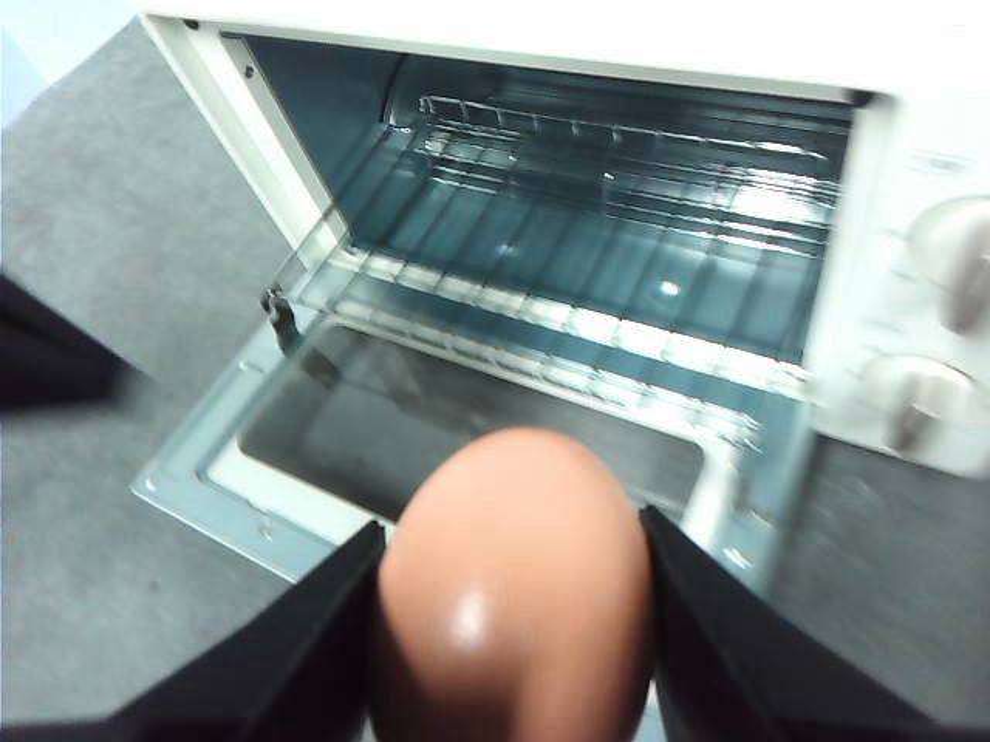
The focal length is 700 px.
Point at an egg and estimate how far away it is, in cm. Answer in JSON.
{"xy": [511, 634], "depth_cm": 8.4}
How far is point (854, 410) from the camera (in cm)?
28.7
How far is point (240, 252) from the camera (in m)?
0.508
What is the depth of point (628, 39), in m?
0.205
